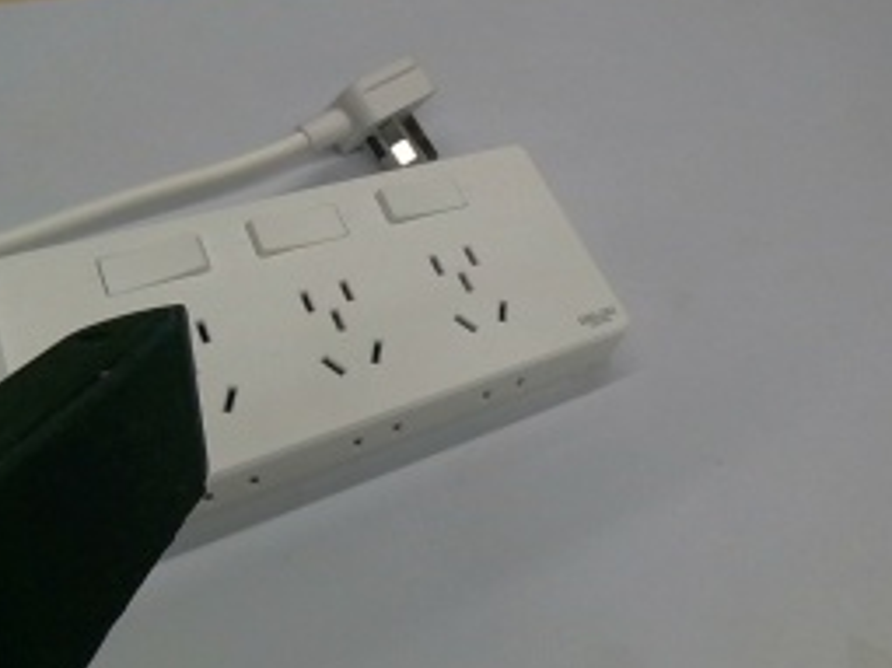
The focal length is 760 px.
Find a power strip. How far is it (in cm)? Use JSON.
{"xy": [397, 295], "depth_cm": 24.0}
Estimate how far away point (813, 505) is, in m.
0.265
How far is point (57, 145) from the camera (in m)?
0.266
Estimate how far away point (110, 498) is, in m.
0.073
